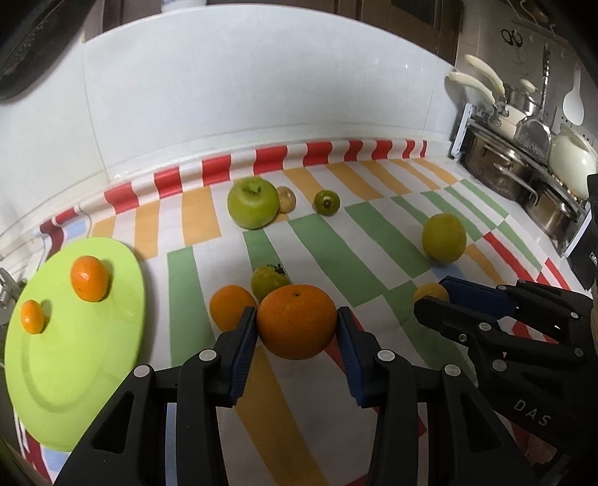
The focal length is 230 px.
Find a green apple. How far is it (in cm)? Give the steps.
Position in the image: (253, 202)
Opposite edges: (246, 177), (260, 228)
Apparent size = √((260 - 246)² + (228 - 177)²) = 53 px
Physical size ≈ 4.9 cm
Distance from the camera = focal length × physical size / apparent size = 230 × 4.9 / 53 = 21.3 cm
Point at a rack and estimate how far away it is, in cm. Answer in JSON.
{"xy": [461, 132], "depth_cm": 39.7}
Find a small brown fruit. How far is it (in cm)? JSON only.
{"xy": [286, 198], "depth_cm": 23.1}
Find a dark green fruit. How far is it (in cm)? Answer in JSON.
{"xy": [326, 203], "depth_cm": 23.3}
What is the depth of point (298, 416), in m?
0.11
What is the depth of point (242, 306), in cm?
13.8
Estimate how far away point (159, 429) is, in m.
0.05
